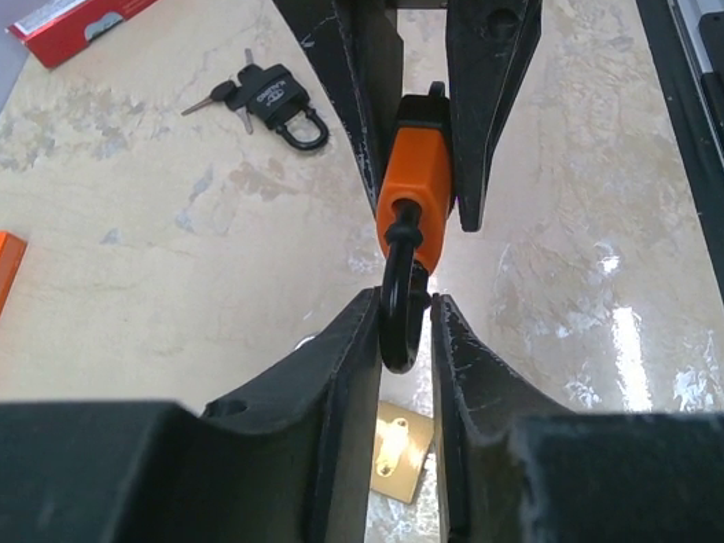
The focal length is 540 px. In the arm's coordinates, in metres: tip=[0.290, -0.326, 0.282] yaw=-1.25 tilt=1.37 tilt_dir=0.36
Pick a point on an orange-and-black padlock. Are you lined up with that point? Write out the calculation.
Orange-and-black padlock: at (414, 209)
Going straight down, the gripper lands at: (406, 305)
Error right in the picture ≈ 0.004 m
Error up in the picture ≈ 0.023 m
Picture right, in the arm's axes = (cos(yaw), sin(yaw)) = (cos(-1.25), sin(-1.25)) = (0.315, -0.949)
Picture up, in the arm's axes = (-sin(yaw), cos(yaw)) = (0.949, 0.315)
Move = error right × picture right + error up × picture up = 0.004 × (0.315, -0.949) + 0.023 × (0.949, 0.315) = (0.023, 0.003) m
New position = tip + move = (0.290, -0.326) + (0.023, 0.003) = (0.313, -0.323) m
Distance to move = √(0.023² + 0.003²) = 0.023 m
Lined up (within 0.02 m)? 0.023 ≥ 0.02, so no
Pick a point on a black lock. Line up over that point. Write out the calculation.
Black lock: at (269, 92)
Going straight down, the gripper lands at: (406, 305)
Error right in the picture ≈ -0.189 m
Error up in the picture ≈ 0.315 m
Picture right, in the arm's axes = (cos(yaw), sin(yaw)) = (cos(-1.25), sin(-1.25)) = (0.315, -0.949)
Picture up, in the arm's axes = (-sin(yaw), cos(yaw)) = (0.949, 0.315)
Move = error right × picture right + error up × picture up = -0.189 × (0.315, -0.949) + 0.315 × (0.949, 0.315) = (0.239, 0.279) m
New position = tip + move = (0.290, -0.326) + (0.239, 0.279) = (0.529, -0.047) m
Distance to move = √(0.239² + 0.279²) = 0.367 m
Lined up to begin with (within 0.02 m)? 0.367 ≥ 0.02, so no
